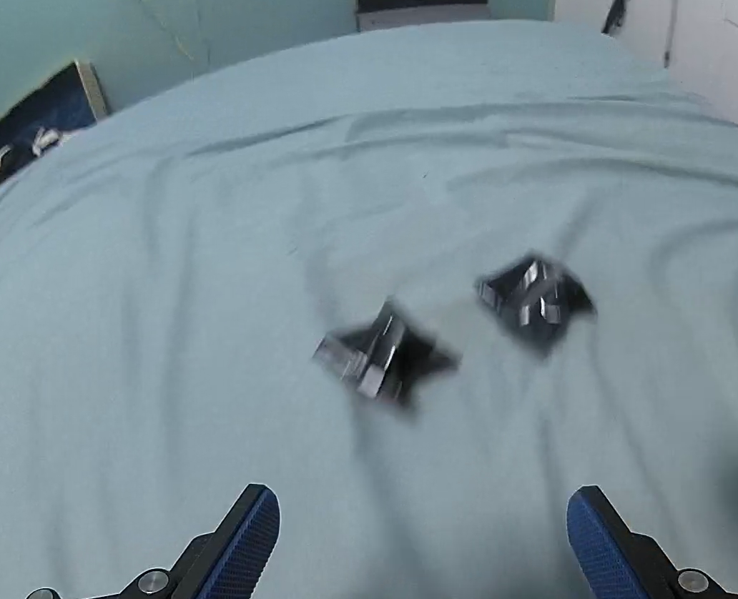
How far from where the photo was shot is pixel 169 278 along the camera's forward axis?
0.32 m

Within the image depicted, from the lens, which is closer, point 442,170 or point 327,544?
point 327,544

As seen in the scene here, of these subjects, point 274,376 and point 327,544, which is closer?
point 327,544

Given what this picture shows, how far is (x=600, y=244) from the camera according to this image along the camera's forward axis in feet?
0.92

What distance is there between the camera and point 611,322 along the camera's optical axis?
9.53 inches

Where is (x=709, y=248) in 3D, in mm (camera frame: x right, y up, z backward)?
(260, 52, -270)

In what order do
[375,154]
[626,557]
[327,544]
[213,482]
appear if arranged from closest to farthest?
1. [626,557]
2. [327,544]
3. [213,482]
4. [375,154]

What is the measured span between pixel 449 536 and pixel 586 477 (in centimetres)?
7.6

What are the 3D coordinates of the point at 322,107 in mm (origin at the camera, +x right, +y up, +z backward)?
(-54, 206, -440)

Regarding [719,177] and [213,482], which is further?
[719,177]

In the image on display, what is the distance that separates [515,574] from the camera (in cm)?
16.6

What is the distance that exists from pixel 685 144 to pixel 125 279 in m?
0.55

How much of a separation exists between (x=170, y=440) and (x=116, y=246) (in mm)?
215

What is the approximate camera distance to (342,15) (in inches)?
49.93

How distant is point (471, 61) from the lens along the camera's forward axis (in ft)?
1.62

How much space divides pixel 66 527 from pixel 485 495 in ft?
0.84

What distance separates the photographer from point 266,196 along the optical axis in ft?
1.18

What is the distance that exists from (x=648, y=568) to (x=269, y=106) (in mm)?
515

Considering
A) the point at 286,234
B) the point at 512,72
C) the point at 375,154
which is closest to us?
the point at 286,234

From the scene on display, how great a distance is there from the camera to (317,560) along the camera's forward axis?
182mm

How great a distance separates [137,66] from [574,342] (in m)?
1.58

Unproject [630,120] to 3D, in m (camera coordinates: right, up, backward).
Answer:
(0.268, 0.206, -0.388)

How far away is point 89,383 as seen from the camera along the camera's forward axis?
0.879 feet
